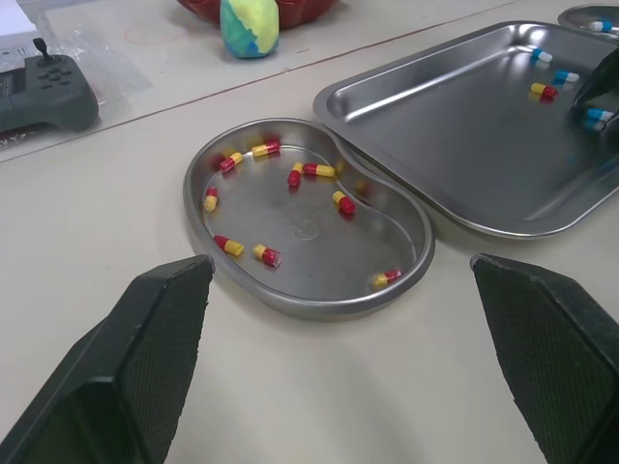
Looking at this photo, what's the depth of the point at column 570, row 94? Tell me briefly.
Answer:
13.4 inches.
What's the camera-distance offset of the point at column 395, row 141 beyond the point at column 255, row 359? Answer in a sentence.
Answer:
I'd say 4.9 inches.
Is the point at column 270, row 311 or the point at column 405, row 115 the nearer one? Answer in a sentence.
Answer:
The nearer one is the point at column 270, row 311.
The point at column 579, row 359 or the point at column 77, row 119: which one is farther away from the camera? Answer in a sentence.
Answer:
The point at column 77, row 119 is more distant.
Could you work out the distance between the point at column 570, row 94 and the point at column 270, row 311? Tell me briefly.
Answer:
roughly 13.4 inches
